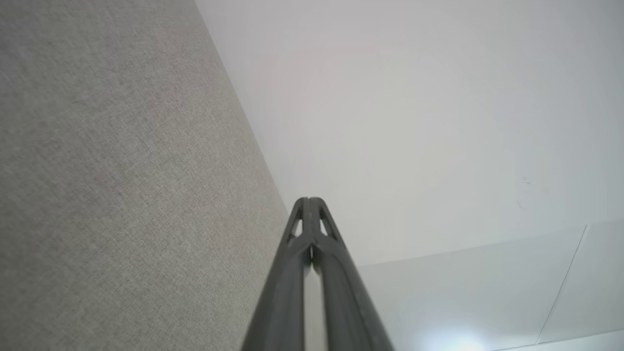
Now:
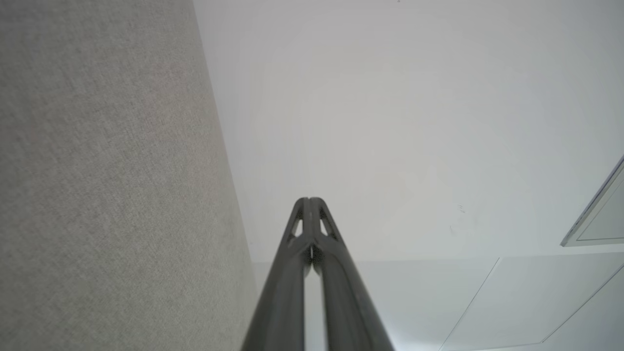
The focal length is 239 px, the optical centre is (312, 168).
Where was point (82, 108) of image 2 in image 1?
[156, 162]
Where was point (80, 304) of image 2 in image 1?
[179, 315]
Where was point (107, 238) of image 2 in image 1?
[191, 260]
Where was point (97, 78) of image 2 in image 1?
[162, 136]
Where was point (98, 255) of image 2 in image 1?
[186, 274]
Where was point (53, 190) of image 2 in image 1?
[148, 227]
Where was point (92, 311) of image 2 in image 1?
[189, 320]
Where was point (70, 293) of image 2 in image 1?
[171, 306]
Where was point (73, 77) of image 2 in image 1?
[146, 140]
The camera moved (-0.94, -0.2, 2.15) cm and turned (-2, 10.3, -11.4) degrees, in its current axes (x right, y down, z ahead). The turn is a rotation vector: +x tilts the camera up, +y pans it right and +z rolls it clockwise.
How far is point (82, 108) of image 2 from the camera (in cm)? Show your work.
Same point in image 1: (156, 162)
Lens distortion: too large to triangulate
Depth by eye: about 13.8 cm
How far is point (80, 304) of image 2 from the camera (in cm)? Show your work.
Same point in image 1: (179, 315)
Lens distortion: too large to triangulate
Depth by eye: about 13.2 cm
